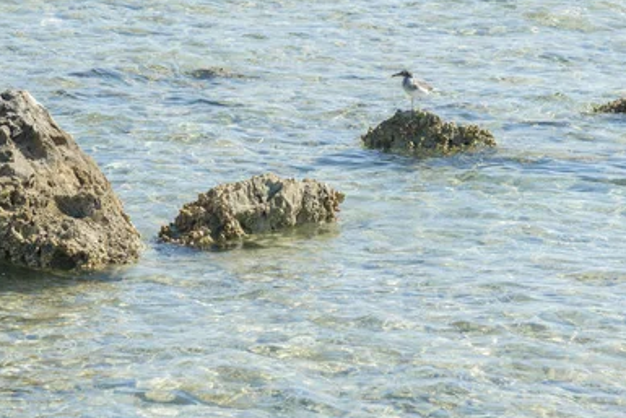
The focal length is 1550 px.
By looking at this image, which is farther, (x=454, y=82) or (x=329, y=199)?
(x=454, y=82)

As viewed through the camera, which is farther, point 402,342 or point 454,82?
point 454,82

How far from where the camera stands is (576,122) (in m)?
16.2

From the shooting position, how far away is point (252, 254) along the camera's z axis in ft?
39.4

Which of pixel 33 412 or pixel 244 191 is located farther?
pixel 244 191

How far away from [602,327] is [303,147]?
5.16 m

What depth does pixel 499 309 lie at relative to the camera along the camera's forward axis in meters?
10.9

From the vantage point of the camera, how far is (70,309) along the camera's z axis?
414 inches

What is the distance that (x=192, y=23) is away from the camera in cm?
2003

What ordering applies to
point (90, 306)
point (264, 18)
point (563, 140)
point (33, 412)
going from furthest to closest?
point (264, 18) > point (563, 140) > point (90, 306) > point (33, 412)

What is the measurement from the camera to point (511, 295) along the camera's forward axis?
1124 centimetres

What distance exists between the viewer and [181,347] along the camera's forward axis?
998cm

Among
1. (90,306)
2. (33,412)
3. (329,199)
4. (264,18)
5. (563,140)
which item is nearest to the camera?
(33,412)

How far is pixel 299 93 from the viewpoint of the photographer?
672 inches

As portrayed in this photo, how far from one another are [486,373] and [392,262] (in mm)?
2380

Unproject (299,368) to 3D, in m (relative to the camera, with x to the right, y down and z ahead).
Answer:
(-0.08, 1.00, 9.72)

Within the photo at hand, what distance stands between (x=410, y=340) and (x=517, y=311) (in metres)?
1.02

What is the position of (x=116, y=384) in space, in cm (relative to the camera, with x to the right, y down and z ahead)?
(-118, 106, 928)

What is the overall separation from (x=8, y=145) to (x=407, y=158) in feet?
15.0

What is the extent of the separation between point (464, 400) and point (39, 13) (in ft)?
40.4

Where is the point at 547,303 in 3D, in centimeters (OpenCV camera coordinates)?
(166, 67, 1107)

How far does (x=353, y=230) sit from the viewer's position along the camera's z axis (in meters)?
12.8

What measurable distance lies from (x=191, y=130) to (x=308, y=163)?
4.75 feet
